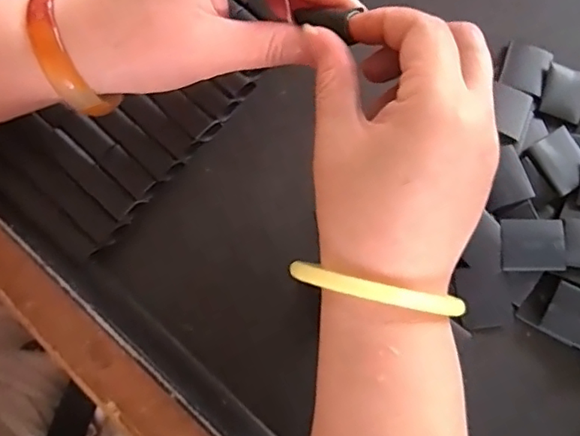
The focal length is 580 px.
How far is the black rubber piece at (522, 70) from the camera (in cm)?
32.9
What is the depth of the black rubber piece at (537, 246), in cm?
29.4
